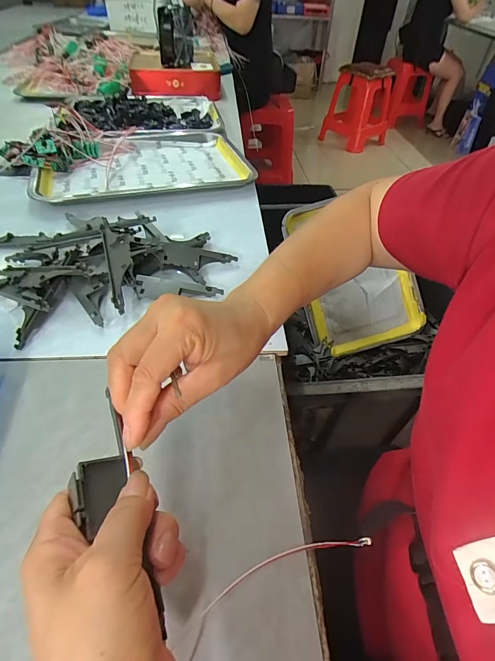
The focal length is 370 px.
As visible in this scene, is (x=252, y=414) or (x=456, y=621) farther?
(x=252, y=414)

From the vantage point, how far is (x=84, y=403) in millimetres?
322

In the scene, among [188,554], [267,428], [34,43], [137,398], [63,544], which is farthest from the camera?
[34,43]

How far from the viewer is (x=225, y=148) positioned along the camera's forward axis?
712 millimetres

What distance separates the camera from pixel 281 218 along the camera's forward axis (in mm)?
832

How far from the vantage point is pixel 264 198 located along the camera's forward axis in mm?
1759

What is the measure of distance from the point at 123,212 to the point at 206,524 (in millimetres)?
458

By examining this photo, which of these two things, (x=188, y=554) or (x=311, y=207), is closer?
(x=188, y=554)

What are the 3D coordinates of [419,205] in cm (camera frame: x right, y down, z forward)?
(13.5, -9.8, 28.8)

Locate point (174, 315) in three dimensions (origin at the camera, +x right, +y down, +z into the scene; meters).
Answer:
(-0.043, -0.009, 0.219)

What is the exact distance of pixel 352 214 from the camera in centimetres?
34.4

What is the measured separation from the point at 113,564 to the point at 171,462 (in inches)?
5.45

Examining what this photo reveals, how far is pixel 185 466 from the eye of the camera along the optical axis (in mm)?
289

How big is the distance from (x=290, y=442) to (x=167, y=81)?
98.7 cm

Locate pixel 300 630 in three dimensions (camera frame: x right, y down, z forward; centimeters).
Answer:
(3.2, 18.1, 22.2)

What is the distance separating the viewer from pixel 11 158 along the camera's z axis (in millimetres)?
632

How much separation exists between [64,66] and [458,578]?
51.15 inches

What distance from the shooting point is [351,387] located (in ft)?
1.715

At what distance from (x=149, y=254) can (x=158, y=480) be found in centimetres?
26.1

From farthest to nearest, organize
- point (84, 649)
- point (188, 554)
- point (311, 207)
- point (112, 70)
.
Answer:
1. point (112, 70)
2. point (311, 207)
3. point (188, 554)
4. point (84, 649)

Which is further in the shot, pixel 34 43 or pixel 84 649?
pixel 34 43

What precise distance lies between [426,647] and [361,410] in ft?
1.493

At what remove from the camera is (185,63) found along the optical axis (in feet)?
3.255
